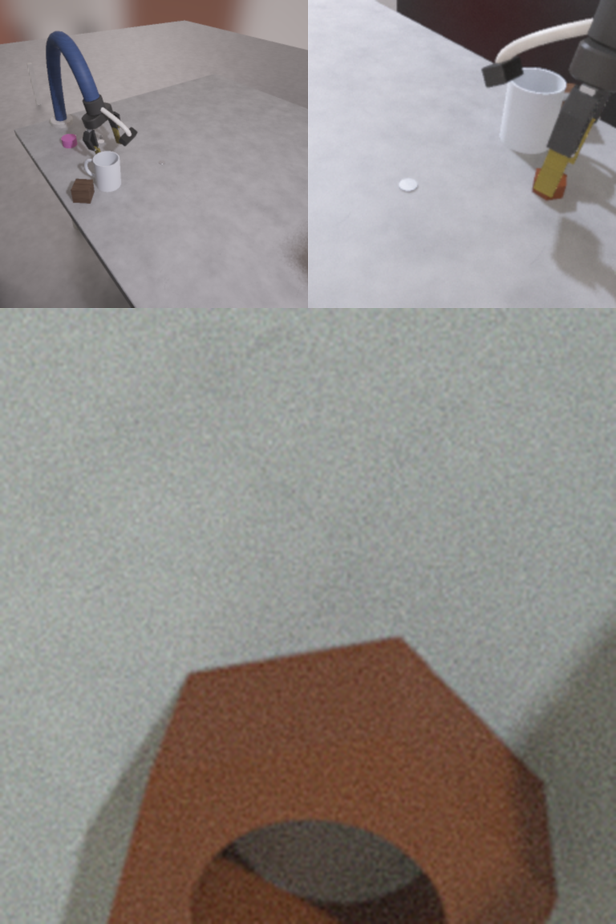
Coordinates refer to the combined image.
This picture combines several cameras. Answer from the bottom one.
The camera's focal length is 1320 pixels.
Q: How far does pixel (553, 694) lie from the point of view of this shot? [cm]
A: ~13.4 cm
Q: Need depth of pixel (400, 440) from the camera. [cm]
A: ~12.4 cm
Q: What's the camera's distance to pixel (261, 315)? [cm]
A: ~12.1 cm
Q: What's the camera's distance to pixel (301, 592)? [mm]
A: ~132 mm
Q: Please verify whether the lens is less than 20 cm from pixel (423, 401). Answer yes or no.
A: yes
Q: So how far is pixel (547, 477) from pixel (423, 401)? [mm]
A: ~13 mm
